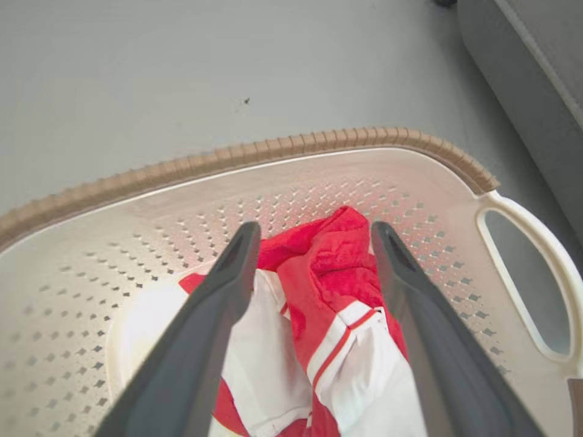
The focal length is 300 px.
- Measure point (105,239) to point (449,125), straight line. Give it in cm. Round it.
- I'd say 40cm.
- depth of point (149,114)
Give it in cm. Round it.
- That's 33cm.
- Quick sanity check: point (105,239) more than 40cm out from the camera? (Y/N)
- N
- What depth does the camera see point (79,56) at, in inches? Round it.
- Somewhere near 13in.
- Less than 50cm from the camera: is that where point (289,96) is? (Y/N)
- Y
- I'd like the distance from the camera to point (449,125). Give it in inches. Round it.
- 15in or so.
